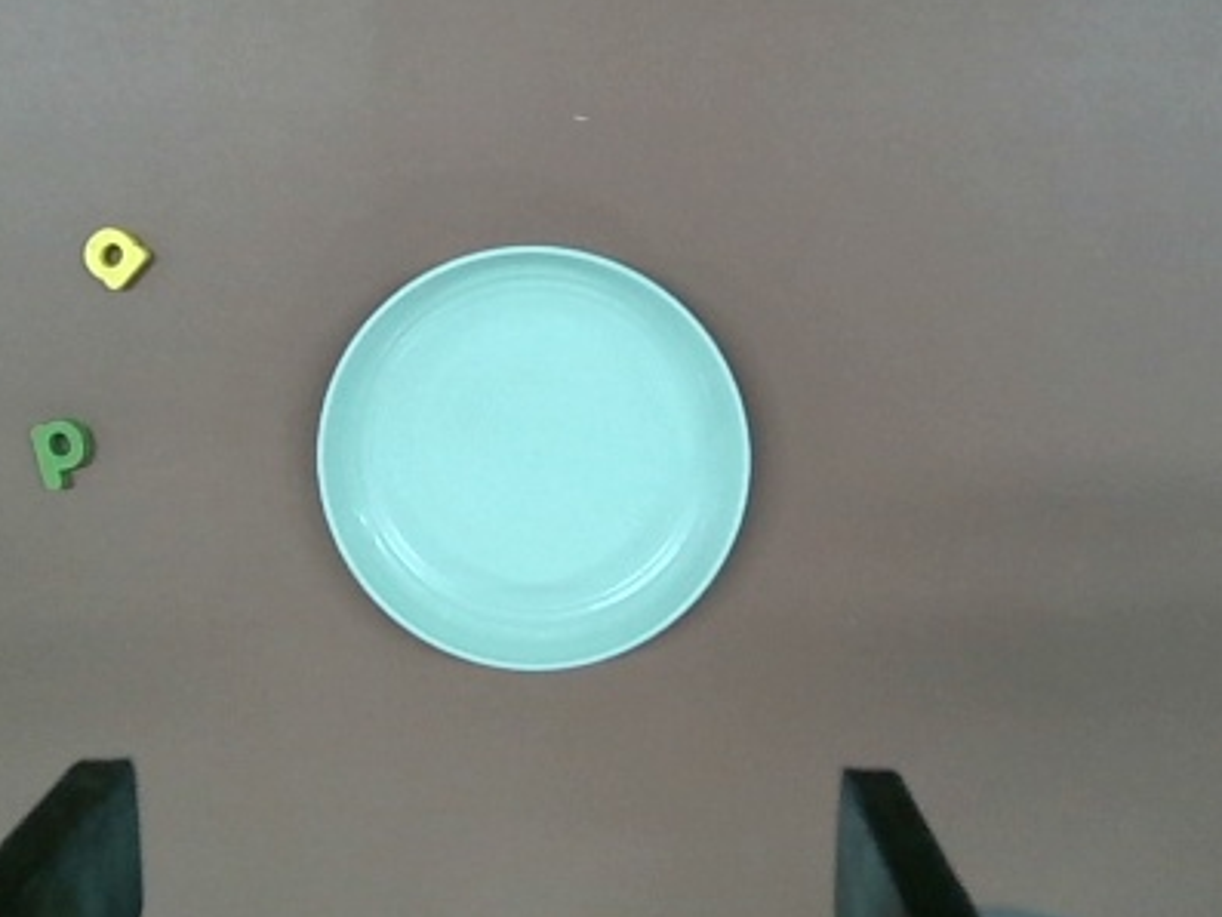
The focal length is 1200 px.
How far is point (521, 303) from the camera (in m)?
0.556
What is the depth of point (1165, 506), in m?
0.568
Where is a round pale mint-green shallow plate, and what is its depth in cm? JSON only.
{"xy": [530, 441], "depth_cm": 56.7}
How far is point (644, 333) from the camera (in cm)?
55.4
